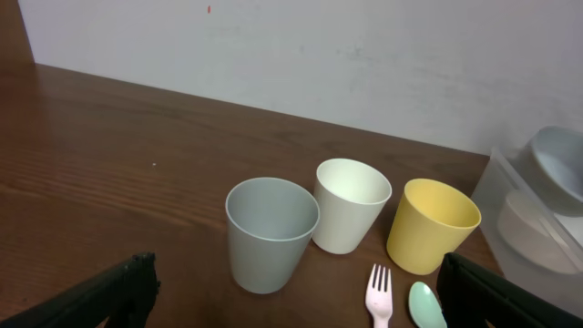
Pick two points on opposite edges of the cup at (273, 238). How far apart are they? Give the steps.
Real span ≈ 10.0 cm
Edge pixels: (270, 178), (277, 290)
Span in pixels = √((277 − 270)² + (290 − 178)²) = 112 px
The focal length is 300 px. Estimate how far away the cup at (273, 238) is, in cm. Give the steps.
Distance = focal length × real span ÷ span in pixels = 300 × 10.0 ÷ 112 = 26.8 cm
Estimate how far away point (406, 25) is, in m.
0.504
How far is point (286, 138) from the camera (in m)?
0.526
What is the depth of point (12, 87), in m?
0.498
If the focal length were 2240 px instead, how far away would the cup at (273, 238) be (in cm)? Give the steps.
Distance = focal length × real span ÷ span in pixels = 2240 × 10.0 ÷ 112 = 200.0 cm
